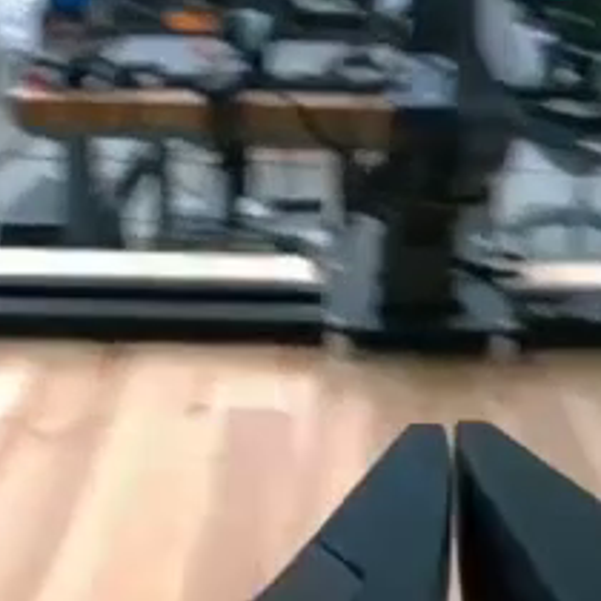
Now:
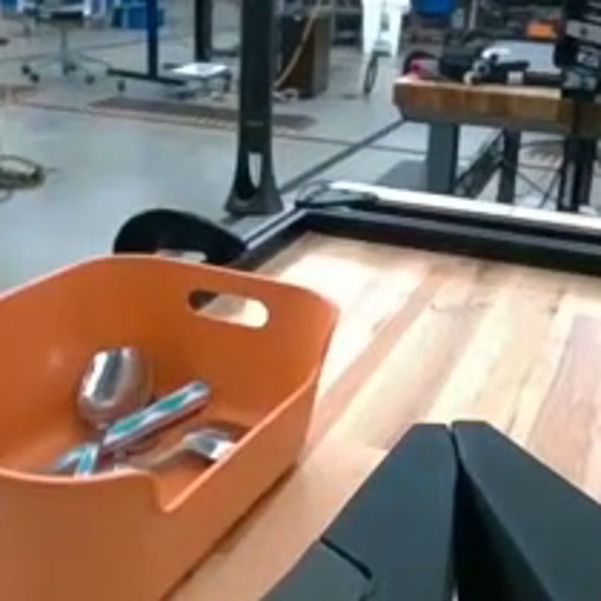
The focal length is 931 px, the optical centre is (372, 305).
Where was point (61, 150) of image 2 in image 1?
out of view
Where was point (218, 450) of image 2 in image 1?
out of view
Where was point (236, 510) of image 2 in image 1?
out of view
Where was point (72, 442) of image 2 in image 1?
out of view
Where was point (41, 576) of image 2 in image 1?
out of view
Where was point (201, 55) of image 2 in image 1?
out of view
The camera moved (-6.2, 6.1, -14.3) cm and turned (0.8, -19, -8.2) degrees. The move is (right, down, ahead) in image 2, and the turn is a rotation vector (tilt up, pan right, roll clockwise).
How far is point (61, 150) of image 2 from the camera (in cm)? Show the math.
Same point in image 1: out of view, so can't triangulate
Depth ≈ 462.1 cm
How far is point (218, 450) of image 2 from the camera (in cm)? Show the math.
Same point in image 1: out of view, so can't triangulate
Depth ≈ 44.8 cm
